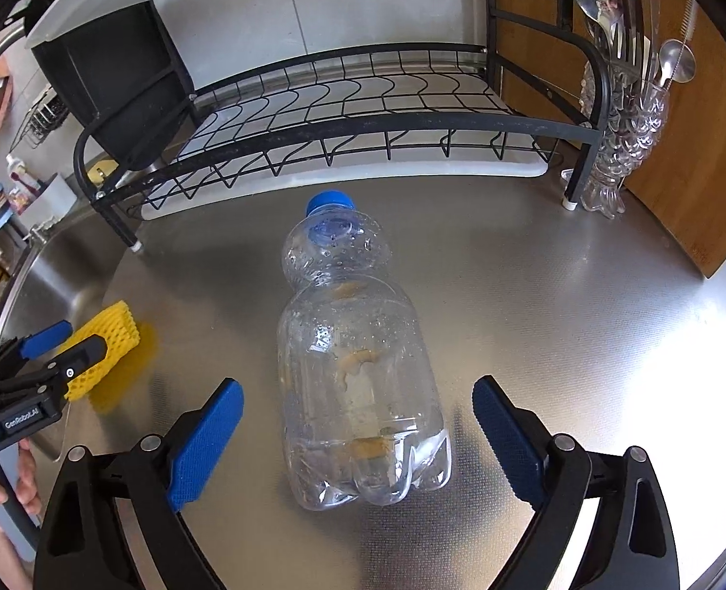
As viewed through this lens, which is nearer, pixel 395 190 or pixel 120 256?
pixel 395 190

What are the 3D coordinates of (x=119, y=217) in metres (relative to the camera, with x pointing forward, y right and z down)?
(0.206, -0.228, -0.074)

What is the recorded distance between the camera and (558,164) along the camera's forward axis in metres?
0.219

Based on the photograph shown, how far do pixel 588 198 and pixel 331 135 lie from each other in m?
0.204

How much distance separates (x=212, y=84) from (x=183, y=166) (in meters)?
0.266

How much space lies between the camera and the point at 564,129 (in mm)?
131

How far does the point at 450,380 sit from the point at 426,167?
142 millimetres

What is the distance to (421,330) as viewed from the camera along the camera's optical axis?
0.517 ft

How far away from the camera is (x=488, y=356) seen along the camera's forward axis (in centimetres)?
14.5

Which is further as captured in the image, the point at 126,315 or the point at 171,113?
the point at 171,113

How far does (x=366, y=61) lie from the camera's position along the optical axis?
292 millimetres

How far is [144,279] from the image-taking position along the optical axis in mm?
213

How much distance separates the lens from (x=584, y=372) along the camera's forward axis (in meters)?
0.130

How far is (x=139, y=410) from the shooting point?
0.149 metres

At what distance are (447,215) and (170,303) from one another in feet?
0.692

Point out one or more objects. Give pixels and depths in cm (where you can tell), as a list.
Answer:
- clear plastic bottle [357,369]
- black dish rack [357,120]: 14.4 cm

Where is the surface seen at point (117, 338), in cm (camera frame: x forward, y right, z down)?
(16.1, -17.6, 3.1)

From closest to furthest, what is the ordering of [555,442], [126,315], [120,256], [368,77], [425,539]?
1. [555,442]
2. [425,539]
3. [126,315]
4. [120,256]
5. [368,77]
